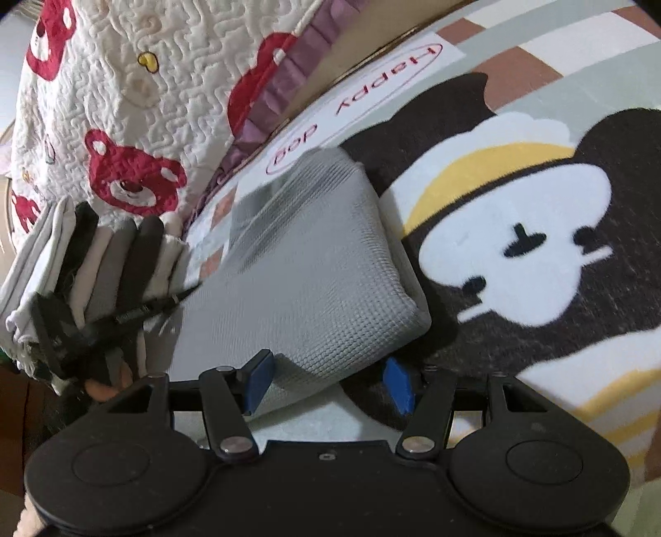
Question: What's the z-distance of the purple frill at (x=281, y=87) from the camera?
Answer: Approx. 37.2 centimetres.

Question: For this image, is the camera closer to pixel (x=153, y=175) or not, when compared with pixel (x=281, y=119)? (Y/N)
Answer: N.

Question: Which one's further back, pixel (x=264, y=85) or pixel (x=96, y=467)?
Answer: Pixel (x=264, y=85).

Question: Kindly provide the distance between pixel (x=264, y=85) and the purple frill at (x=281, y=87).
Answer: Approx. 2.5 centimetres.

